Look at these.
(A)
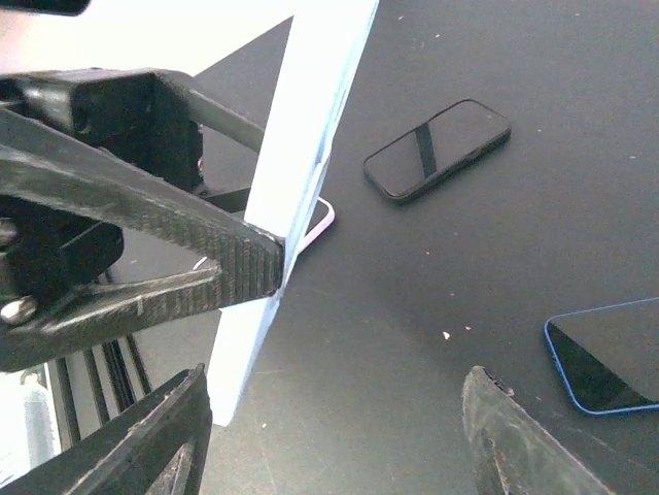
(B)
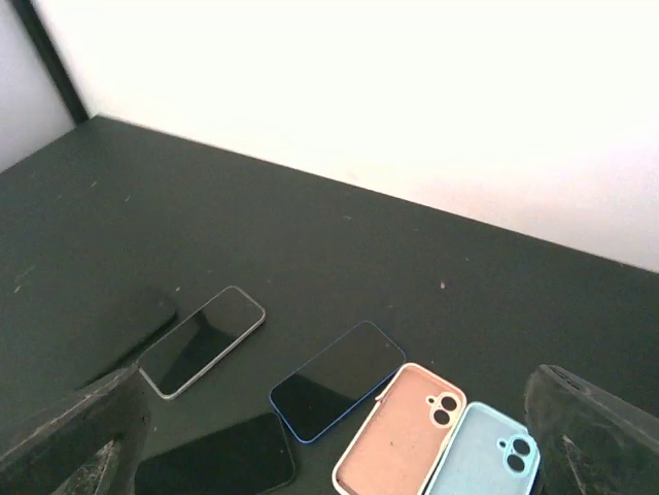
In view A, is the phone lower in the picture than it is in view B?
no
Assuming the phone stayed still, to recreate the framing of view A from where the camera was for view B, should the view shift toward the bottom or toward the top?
toward the bottom
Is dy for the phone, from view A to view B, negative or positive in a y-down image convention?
positive
